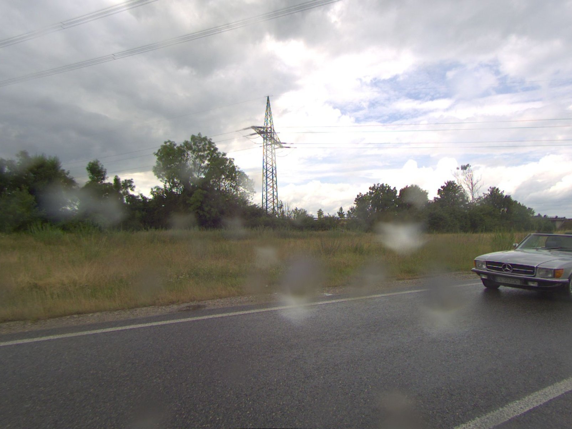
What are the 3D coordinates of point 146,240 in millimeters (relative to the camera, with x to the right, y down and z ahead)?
(-9579, 1735, 23741)

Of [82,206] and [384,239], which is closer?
[384,239]

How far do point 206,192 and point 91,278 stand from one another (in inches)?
1423

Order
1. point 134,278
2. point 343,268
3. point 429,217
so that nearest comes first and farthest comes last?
point 134,278 → point 343,268 → point 429,217

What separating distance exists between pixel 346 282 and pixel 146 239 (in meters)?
19.3

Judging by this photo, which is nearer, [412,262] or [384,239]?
[412,262]

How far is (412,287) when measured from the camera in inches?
308

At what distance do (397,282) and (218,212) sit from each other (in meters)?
39.8

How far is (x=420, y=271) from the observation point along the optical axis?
450 inches

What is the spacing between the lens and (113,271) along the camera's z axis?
8894 millimetres

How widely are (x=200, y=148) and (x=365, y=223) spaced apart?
45.0 meters

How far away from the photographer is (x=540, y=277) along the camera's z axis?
7550mm

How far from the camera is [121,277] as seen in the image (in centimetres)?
849

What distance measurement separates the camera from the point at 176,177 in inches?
1677

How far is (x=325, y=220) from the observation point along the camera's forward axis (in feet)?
201

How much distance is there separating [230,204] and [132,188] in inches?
550

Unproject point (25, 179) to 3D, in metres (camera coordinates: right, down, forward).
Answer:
(-28.67, -3.67, 37.52)

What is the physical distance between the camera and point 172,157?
138 feet

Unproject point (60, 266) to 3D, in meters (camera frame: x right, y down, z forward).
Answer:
(-5.60, 1.24, 8.47)

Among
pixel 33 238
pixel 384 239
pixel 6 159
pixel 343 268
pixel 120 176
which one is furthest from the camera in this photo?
pixel 120 176

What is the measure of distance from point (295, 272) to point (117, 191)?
42.6m

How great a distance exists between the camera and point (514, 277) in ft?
25.6

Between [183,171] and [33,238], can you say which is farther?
[183,171]
